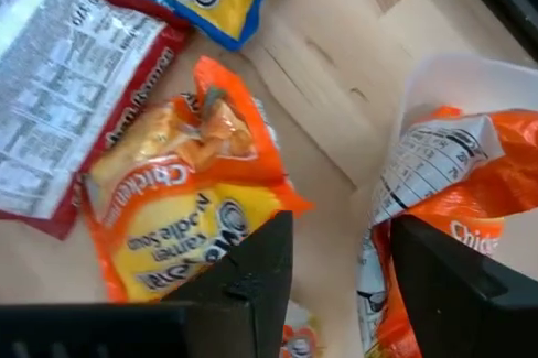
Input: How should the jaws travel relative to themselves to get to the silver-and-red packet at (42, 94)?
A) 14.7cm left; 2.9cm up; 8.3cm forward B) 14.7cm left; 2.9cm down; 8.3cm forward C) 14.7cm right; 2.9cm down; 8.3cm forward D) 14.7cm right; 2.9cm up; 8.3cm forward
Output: A) 14.7cm left; 2.9cm up; 8.3cm forward
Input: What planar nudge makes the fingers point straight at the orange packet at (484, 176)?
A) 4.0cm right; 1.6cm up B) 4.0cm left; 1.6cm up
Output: A) 4.0cm right; 1.6cm up
